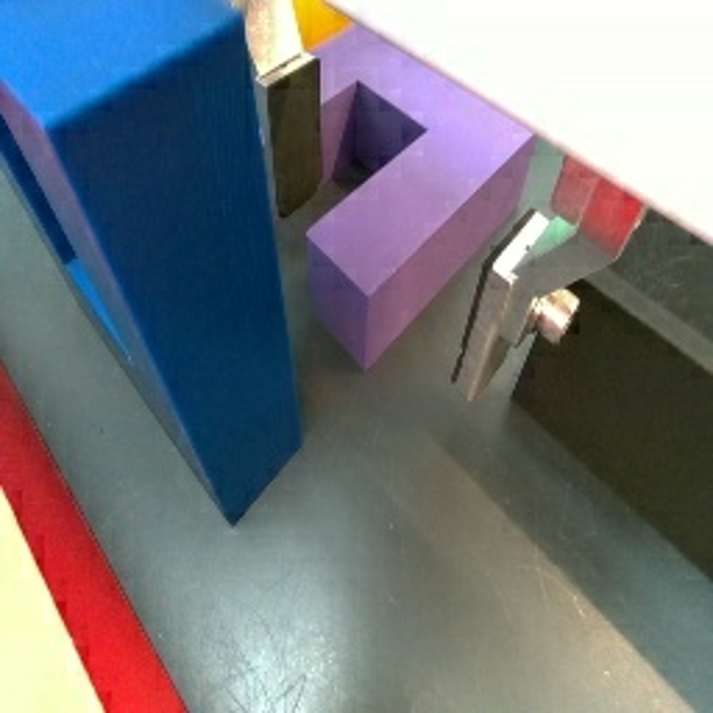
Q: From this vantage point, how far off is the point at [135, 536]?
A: Looks like 13.1 cm.
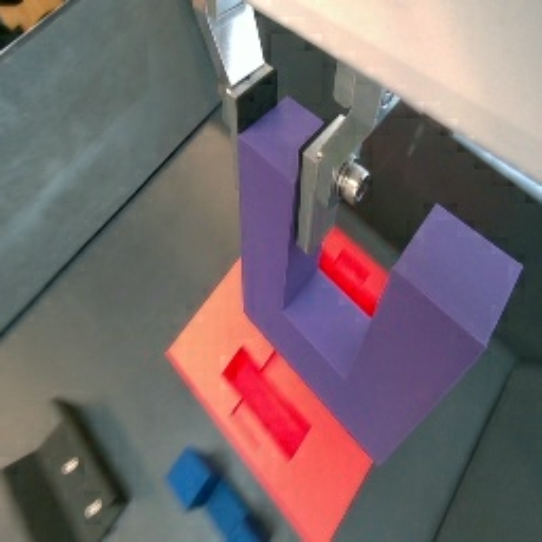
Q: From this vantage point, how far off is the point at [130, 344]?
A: Looks like 45.3 cm.
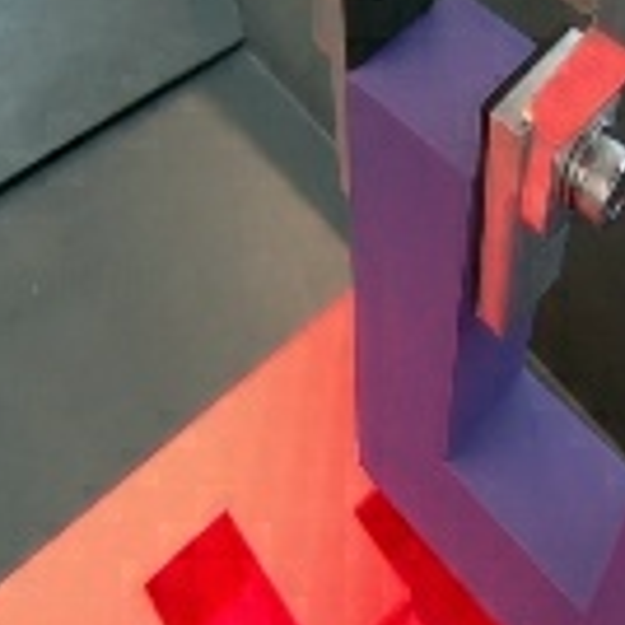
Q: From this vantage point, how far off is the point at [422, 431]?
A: Looks like 17.4 cm.
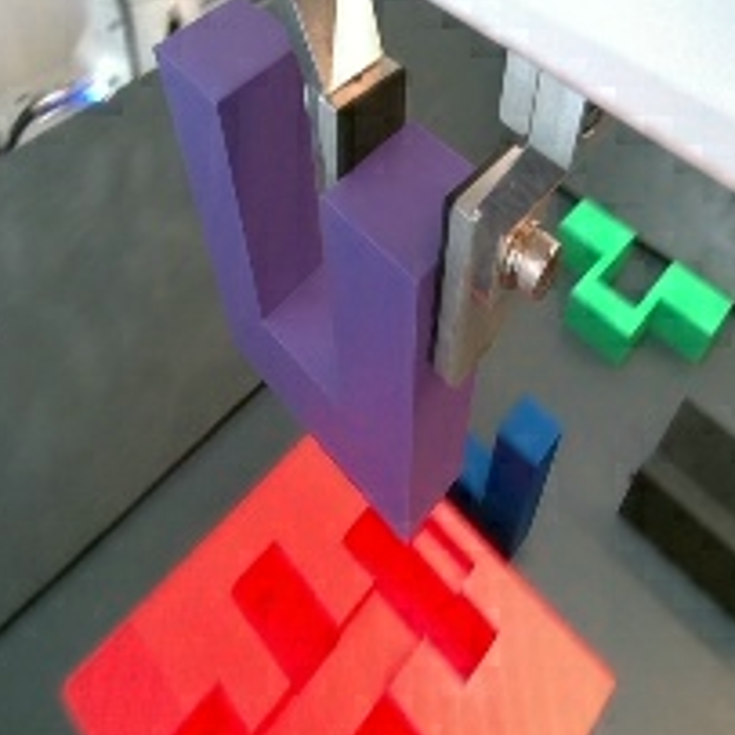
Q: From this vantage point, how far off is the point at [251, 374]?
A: Looks like 49.4 cm.
